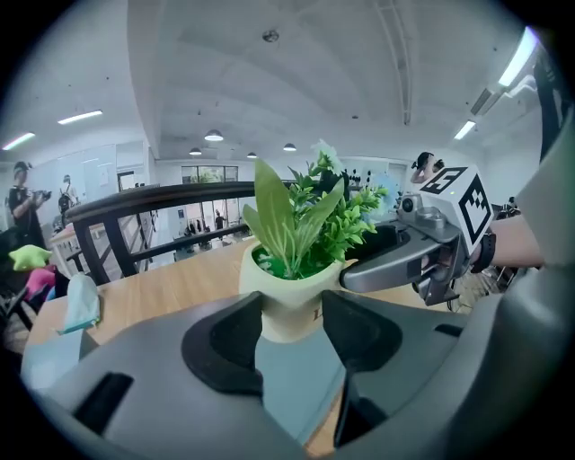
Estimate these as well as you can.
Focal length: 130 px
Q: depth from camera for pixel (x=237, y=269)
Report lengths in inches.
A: I'd say 16.8 in.
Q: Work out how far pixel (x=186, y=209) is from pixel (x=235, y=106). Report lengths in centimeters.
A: 488.0 cm or so.
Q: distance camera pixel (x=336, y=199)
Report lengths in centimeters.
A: Roughly 10.2 cm from the viewpoint.
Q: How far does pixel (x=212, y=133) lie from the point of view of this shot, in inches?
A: That's 110.3 in.
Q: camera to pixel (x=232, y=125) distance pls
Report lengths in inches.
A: Close to 165.9 in.
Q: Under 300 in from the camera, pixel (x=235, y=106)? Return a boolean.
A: True
